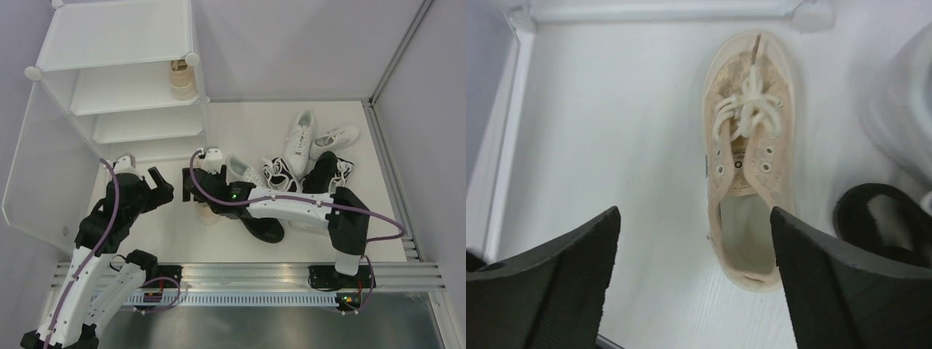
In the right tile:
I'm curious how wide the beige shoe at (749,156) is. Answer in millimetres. 73 mm
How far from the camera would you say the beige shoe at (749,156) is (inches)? 8.7 in
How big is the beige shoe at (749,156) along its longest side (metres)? 0.231 m
